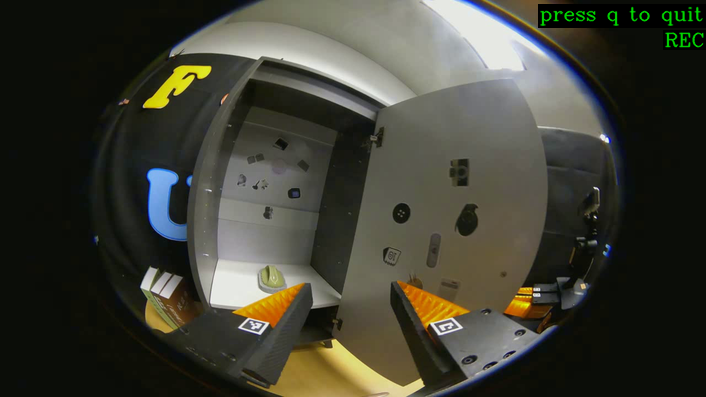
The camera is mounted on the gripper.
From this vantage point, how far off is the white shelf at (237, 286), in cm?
35.3
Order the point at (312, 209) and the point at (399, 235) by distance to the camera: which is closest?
point at (399, 235)
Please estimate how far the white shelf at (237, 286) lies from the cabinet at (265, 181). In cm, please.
39.0
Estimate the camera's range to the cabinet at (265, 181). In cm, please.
54.6
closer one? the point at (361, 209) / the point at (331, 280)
point at (361, 209)
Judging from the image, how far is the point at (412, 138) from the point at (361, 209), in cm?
22.3
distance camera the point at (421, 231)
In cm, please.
28.2
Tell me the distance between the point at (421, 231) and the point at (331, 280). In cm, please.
36.4
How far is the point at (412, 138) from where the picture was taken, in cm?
33.1
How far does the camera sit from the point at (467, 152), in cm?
23.0
